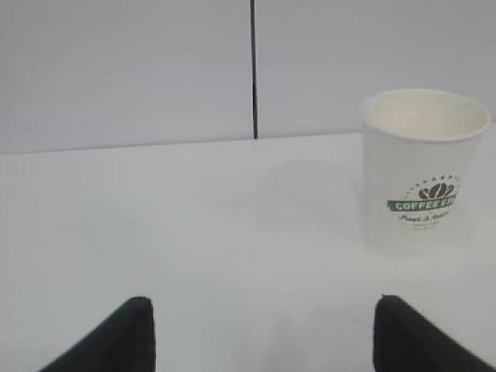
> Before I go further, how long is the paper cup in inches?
4.2 in
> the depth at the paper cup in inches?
12.2 in
